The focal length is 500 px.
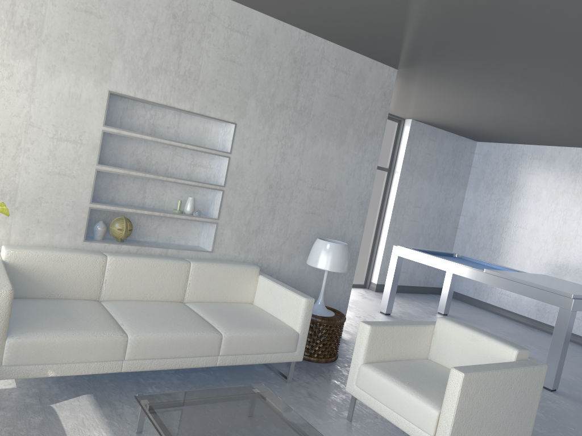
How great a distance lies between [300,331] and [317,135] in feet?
5.48

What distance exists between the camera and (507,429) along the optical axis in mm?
2730

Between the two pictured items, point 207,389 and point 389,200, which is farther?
point 389,200

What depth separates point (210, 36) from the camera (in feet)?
11.5

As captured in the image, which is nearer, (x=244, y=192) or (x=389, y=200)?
(x=244, y=192)

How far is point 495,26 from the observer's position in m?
3.07

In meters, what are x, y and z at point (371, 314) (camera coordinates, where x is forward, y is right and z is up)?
(5.80, 0.93, -1.12)

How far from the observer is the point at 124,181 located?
11.7ft

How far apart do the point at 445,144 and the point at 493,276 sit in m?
3.19

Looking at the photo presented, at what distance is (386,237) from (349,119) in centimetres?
318

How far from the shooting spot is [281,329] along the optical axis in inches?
129

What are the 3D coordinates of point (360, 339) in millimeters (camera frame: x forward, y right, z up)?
(2987, 413, -719)

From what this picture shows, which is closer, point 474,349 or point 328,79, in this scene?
point 474,349

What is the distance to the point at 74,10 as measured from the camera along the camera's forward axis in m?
3.01

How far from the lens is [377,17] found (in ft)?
10.9

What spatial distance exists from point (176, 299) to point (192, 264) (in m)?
0.26

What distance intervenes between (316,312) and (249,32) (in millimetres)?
2174

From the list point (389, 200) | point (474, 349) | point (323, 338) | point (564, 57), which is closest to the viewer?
point (474, 349)

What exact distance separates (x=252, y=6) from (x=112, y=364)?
2.56 m

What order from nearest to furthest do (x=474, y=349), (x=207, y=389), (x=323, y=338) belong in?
(x=207, y=389)
(x=474, y=349)
(x=323, y=338)

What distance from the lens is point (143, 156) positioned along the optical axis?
11.8ft

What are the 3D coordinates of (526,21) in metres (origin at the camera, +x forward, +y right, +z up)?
(2.91, 1.36, 1.14)

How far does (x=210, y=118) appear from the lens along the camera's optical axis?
12.3 ft
